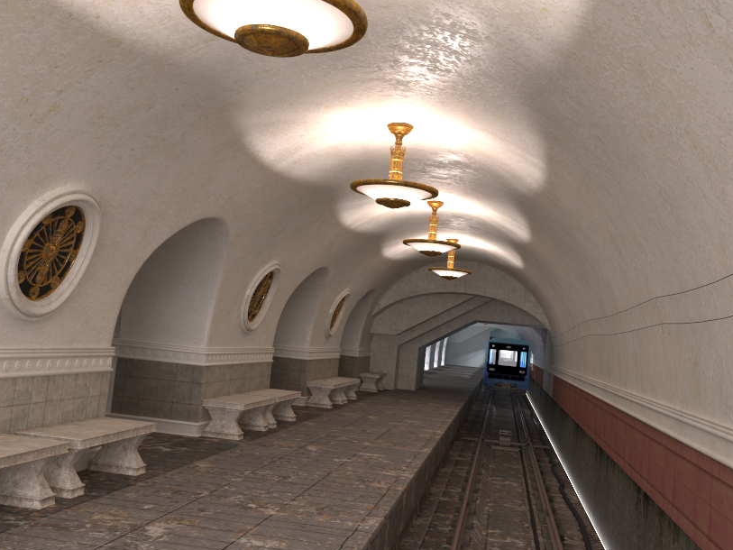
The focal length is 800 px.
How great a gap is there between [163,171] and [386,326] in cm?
1685

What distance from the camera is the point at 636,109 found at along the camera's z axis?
197 inches

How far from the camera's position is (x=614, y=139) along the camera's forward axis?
5.84 metres

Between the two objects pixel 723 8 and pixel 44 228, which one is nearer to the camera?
pixel 723 8

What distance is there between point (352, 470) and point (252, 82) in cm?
473

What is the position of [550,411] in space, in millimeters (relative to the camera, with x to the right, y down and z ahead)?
(5780, 4291, 25065)

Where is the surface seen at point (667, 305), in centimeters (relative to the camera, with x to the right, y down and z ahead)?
(258, 26, 682)

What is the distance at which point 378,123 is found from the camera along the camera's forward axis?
9.07 meters

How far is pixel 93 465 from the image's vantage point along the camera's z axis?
8.11 metres

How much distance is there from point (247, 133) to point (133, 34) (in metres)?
2.64

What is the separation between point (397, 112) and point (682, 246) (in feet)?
12.3

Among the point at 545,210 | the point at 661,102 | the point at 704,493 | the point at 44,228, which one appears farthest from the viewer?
the point at 545,210

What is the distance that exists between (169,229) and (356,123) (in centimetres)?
239

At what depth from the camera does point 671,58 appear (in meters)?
4.05

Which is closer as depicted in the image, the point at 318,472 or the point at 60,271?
the point at 60,271

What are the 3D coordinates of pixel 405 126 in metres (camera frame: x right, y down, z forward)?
(0.44, -1.67, 8.98)

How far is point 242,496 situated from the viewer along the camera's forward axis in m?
7.52

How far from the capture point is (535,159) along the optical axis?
835 cm

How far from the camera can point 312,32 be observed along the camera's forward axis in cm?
421

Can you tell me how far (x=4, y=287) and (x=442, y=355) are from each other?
2055 inches

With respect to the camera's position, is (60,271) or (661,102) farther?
(60,271)

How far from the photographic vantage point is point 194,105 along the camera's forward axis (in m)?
7.17

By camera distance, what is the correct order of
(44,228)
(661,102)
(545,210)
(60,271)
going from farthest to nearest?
1. (545,210)
2. (60,271)
3. (44,228)
4. (661,102)
